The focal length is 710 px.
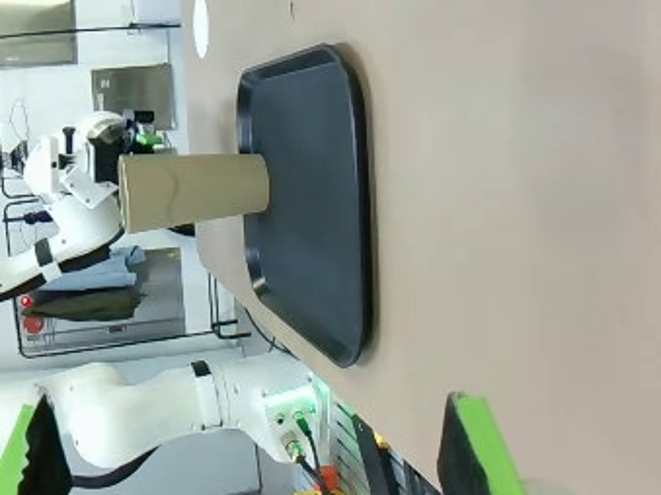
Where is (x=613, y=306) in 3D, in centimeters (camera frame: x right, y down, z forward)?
(12.9, 2.7, 30.4)

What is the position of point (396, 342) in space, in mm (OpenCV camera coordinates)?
(50, 70, 519)

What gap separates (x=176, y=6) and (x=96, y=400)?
3.603 meters

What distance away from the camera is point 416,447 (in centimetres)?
50.0

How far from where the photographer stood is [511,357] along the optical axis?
15.06 inches

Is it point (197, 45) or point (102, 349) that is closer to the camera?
point (197, 45)

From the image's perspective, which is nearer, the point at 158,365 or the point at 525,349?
the point at 525,349

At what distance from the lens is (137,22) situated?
4088mm

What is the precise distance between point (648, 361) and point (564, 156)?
10.3 cm

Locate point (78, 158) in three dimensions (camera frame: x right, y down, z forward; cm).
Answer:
(-32.2, -11.4, 86.7)

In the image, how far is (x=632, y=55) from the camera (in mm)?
271

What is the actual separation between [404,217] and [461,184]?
0.081 meters

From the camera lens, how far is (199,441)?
4.579 meters

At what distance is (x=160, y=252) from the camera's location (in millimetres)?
4421

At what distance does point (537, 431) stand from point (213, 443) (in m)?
4.512

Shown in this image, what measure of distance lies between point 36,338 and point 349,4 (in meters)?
4.164

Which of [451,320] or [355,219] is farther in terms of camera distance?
[355,219]

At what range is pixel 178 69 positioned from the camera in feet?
14.148

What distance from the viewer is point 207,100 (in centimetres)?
102.5

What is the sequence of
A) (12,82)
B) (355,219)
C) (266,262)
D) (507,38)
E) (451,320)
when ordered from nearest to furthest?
(507,38), (451,320), (355,219), (266,262), (12,82)

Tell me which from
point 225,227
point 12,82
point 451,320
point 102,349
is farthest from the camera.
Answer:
point 102,349

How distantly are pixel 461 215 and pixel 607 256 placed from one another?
0.124 metres

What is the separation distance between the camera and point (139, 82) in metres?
4.233
